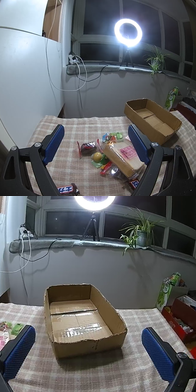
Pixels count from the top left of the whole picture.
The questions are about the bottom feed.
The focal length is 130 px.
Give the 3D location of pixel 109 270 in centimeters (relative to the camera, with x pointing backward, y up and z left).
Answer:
(-76.2, 14.4, -6.8)

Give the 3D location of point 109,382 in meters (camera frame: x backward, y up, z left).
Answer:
(-0.200, -0.166, -0.025)

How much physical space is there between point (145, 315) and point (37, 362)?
358 mm

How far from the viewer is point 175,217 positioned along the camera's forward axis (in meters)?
1.269

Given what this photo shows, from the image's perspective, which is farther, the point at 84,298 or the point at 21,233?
the point at 21,233

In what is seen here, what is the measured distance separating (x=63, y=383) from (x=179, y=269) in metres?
0.977

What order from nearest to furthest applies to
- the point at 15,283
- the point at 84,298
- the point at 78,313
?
the point at 78,313 < the point at 84,298 < the point at 15,283

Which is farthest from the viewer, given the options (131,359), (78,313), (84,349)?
(78,313)

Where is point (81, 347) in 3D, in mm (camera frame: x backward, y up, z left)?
(-222, -98, 29)

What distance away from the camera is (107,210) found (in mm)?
1198

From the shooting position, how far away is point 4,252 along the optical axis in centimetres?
61.0

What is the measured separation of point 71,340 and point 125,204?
1.511 m

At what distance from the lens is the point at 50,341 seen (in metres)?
0.212

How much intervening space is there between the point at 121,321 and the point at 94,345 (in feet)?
0.299

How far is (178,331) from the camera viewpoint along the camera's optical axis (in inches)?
24.64

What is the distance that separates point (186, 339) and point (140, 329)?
0.478m

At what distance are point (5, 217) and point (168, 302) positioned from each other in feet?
3.919

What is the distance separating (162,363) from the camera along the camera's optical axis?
0.072 meters

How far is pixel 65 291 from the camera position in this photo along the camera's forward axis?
1.419 ft

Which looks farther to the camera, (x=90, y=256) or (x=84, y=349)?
(x=90, y=256)

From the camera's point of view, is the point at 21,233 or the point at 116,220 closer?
the point at 21,233

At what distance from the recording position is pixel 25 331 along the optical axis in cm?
8.8

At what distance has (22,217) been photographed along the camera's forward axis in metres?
0.730
